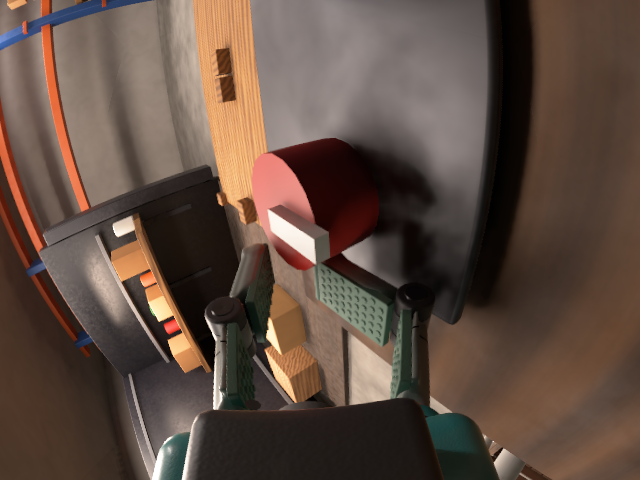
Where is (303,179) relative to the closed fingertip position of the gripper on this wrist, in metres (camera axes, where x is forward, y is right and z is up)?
(-0.038, -0.001, 0.038)

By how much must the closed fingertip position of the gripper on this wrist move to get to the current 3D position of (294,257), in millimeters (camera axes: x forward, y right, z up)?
(-12, -6, 10)

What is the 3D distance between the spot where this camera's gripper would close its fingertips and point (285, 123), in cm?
8.3

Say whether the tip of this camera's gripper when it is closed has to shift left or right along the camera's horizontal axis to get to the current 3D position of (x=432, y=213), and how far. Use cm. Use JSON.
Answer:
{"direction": "right", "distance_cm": 4.4}

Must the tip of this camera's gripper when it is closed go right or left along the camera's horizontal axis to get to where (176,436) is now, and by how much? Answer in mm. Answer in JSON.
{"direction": "left", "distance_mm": 26}

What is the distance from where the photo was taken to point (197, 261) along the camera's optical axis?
130.87 inches

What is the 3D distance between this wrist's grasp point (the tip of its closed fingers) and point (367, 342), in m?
0.09

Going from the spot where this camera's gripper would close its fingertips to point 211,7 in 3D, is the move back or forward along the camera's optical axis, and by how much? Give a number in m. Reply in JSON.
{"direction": "forward", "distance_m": 1.237}

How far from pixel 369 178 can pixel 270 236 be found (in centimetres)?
5.6

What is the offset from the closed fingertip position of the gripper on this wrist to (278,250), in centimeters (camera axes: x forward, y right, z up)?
(0.0, -1.5, 1.2)

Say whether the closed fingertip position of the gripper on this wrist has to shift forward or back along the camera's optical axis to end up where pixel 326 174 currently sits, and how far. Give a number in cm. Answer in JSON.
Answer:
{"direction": "back", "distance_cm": 3.3}

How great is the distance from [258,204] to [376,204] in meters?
0.06

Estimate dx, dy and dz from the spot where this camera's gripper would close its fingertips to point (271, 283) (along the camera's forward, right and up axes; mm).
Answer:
(4, -19, -4)

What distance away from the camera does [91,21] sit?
2.88 metres

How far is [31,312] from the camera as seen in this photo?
2.80 metres

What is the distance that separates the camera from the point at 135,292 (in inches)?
114.66

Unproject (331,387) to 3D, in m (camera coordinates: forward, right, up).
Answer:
(2.717, 0.120, -1.535)

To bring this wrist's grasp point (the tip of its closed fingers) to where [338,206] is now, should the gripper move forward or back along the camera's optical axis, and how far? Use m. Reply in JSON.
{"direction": "back", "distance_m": 0.033}

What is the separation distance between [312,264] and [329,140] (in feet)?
0.17

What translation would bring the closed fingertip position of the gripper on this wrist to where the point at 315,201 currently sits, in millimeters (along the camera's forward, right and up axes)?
(-38, 3, 30)
